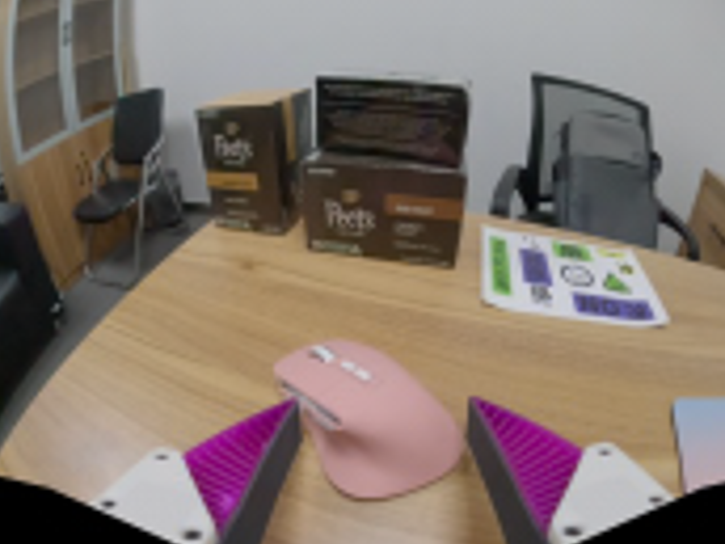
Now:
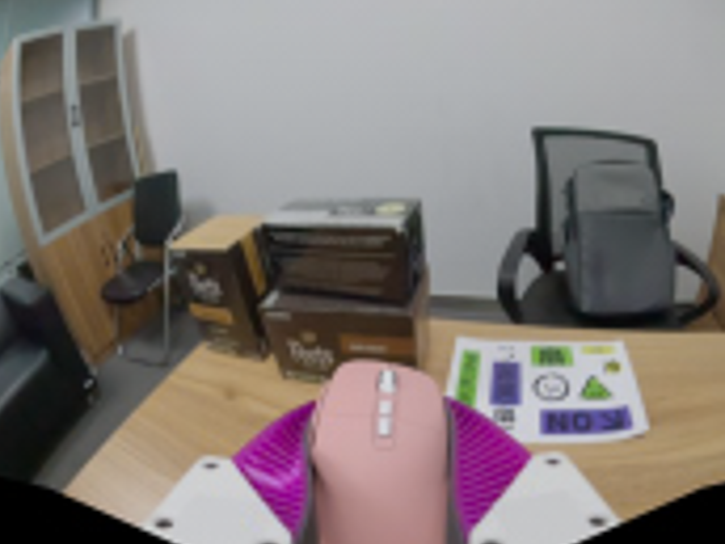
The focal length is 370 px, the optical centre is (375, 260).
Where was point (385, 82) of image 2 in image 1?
[387, 15]
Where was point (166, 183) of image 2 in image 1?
[150, 100]
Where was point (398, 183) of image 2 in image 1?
hidden
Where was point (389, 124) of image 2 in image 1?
[386, 55]
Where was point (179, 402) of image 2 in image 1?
[187, 277]
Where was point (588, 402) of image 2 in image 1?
[612, 292]
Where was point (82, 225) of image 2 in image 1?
[60, 143]
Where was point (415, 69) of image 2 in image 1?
[419, 6]
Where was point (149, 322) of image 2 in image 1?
[119, 245]
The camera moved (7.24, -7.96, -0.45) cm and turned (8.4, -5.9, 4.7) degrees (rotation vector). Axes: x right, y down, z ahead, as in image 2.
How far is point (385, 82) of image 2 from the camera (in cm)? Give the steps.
Same point in image 1: (387, 15)
Lens distortion: too large to triangulate
Depth: about 140.4 cm
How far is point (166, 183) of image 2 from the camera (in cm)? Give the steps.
Same point in image 1: (150, 100)
Lens distortion: too large to triangulate
Depth: about 165.3 cm
